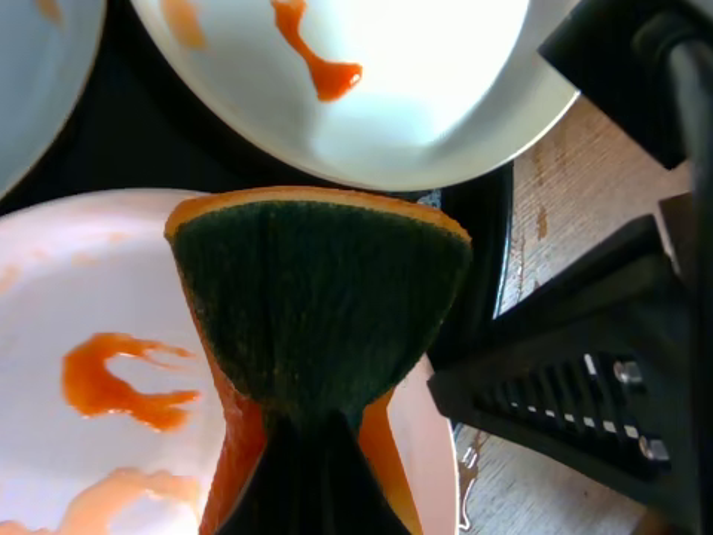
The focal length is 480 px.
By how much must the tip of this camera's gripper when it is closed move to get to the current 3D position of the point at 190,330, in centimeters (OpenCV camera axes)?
(-4.4, -1.4, 5.5)

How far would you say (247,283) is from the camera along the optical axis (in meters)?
0.085

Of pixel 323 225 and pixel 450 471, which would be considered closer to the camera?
pixel 323 225

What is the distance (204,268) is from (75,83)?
0.078 metres

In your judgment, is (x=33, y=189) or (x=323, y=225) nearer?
(x=323, y=225)

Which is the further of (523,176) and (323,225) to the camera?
(523,176)

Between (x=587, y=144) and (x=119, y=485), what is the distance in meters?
0.271

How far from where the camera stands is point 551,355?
0.449 ft

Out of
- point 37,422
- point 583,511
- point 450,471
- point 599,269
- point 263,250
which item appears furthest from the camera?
point 583,511

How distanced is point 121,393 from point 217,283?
0.256ft

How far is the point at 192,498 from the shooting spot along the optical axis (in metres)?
0.147

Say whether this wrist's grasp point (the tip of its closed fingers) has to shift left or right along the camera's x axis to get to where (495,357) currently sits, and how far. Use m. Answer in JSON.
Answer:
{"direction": "right", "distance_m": 0.051}

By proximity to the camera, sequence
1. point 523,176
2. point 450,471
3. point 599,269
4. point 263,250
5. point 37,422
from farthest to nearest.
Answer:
point 523,176
point 450,471
point 599,269
point 37,422
point 263,250

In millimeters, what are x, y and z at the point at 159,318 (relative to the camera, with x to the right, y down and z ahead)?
(-61, 16, 145)

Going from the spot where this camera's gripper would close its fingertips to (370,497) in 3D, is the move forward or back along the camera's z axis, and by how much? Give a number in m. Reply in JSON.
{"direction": "back", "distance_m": 0.033}

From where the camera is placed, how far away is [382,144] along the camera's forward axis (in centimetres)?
18.3

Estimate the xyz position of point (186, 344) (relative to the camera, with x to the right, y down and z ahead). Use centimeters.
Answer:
(-5.4, 2.4, 14.9)

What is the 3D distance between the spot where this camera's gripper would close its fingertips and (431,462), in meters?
0.091

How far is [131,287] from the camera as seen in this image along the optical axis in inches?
5.53

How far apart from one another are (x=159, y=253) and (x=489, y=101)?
0.140 metres

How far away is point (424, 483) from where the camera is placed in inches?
6.70

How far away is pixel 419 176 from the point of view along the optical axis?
175 mm

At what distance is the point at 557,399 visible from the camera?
0.466 ft

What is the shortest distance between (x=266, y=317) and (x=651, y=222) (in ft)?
0.388

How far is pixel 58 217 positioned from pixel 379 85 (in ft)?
0.393

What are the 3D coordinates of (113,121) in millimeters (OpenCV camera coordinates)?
(-77, -46, 147)

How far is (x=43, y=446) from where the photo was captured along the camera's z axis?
0.419 ft
